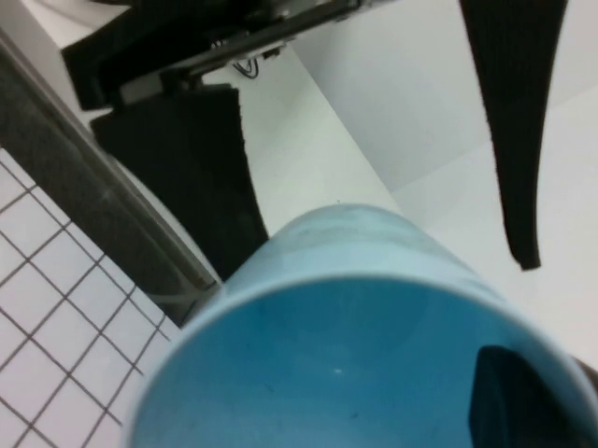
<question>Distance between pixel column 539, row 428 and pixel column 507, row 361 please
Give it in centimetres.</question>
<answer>2.3</answer>
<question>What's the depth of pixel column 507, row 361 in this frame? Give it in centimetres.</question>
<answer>10.3</answer>
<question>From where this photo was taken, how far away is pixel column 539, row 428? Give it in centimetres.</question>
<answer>8.0</answer>
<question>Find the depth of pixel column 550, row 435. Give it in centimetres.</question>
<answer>7.9</answer>
